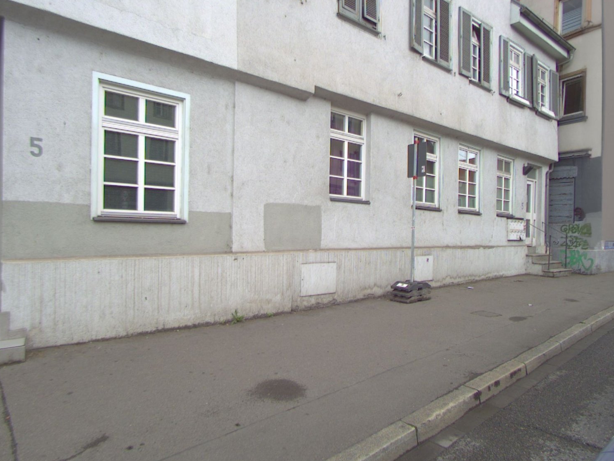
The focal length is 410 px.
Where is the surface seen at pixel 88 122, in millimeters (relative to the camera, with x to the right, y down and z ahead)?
(-2568, -1213, 4767)

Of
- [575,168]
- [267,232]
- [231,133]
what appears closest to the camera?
[231,133]

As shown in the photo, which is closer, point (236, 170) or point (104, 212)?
point (104, 212)

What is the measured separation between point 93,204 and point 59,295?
1.06 metres

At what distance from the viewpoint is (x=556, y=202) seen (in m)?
14.6

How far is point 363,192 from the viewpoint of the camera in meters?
8.10

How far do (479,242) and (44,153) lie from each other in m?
9.88

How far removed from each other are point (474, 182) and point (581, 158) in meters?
5.59

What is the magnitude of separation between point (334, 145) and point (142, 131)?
371 cm

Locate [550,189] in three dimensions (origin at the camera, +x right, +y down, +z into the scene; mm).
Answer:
(8573, -1368, 14679)

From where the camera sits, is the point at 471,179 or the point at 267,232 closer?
the point at 267,232

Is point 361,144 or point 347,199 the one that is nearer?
point 347,199

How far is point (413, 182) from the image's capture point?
8.46 metres

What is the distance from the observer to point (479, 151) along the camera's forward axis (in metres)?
11.1

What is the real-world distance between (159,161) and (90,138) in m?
0.86

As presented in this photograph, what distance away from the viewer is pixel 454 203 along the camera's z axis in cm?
1009

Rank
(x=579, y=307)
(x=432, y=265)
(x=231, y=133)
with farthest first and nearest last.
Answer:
(x=432, y=265) > (x=579, y=307) > (x=231, y=133)

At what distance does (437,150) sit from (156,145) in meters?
6.75

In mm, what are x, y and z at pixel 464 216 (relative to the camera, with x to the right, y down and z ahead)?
(3942, -327, 10419)

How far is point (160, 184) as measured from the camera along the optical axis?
5447mm

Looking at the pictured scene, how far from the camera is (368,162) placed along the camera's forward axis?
26.5 ft

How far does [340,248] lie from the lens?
7331mm

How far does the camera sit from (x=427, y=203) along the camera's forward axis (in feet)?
31.0
